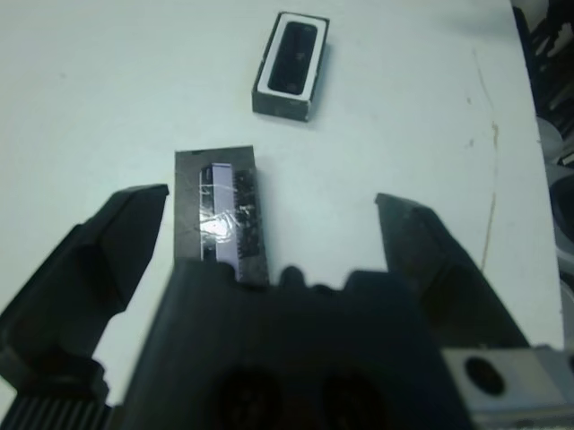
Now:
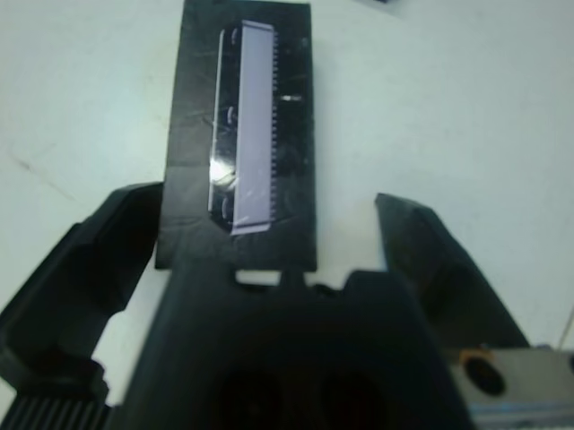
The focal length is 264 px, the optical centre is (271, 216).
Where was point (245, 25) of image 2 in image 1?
[214, 165]
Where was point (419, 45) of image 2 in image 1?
[333, 146]
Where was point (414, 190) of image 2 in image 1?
[342, 246]
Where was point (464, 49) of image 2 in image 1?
[365, 142]
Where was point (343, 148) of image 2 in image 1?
[290, 224]
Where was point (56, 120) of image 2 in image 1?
hidden
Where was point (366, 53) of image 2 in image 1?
[298, 157]
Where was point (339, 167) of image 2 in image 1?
[289, 238]
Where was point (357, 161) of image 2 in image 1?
[300, 232]
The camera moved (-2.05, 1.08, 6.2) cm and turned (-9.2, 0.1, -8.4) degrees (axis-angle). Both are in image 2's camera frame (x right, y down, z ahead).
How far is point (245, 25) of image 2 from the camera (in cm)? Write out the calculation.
In image 1: (214, 165)
Lens distortion: small
Corrected for the turn = (214, 165) rotated by (9.2, -0.1, 8.4) degrees = (222, 111)
Parallax in y = 111 − 25 = 86 px
Pixels from centre = 111 − 216 = -105 px
Depth = (focal length × move down − pixels from centre × move ahead) / parallax = (264 × 1.08 − (-105) × 6.2) / 86 = (285.12 − (-651)) / 86 = 936.12 / 86 = 10.9 cm
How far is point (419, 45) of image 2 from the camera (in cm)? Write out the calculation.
In image 1: (333, 146)
Lens distortion: small
Corrected for the turn = (333, 146) rotated by (9.2, -0.1, 8.4) degrees = (349, 109)
Parallax in x = 349 − 419 = -70 px
Pixels from centre = 349 − 271 = 78 px
Depth = (focal length × move right − pixels from centre × move ahead) / parallax = (264 × (-2.05) − 78 × 6.2) / (-70) = (-541.2 − 483.6) / (-70) = -1024.8 / (-70) = 14.6 cm
